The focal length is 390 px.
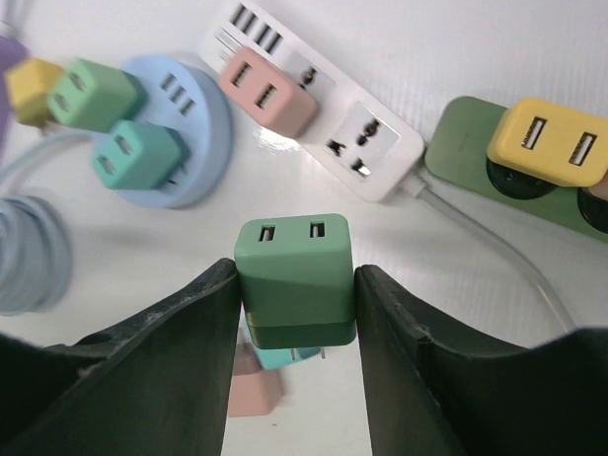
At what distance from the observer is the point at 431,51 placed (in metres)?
0.23

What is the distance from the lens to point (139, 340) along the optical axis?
7.4 centimetres

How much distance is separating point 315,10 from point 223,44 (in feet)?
0.21

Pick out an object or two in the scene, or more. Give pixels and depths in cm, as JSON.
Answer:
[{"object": "round blue hub", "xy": [194, 138], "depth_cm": 25.8}, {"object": "green strip", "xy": [466, 138], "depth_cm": 20.0}, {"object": "white power strip", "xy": [318, 119], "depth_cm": 22.5}, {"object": "table", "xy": [545, 317], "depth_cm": 22.0}]

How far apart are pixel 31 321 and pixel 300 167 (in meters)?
0.32

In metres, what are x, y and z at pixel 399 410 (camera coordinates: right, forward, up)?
(0.020, 0.081, -0.038)

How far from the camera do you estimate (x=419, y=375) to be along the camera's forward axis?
0.219ft

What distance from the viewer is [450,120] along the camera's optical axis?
0.20 m

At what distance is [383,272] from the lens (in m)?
0.13

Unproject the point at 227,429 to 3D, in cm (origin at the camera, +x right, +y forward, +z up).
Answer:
(-6.1, 30.9, -16.1)

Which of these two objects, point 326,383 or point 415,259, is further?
point 326,383

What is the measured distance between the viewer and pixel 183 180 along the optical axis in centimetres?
26.4

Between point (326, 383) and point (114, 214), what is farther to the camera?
point (114, 214)

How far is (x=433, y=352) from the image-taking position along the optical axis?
6.3cm

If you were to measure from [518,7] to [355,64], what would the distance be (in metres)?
0.09

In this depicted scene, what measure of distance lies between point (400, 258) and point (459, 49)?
128mm

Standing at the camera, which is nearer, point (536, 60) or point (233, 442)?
point (536, 60)

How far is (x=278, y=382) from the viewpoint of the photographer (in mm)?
282
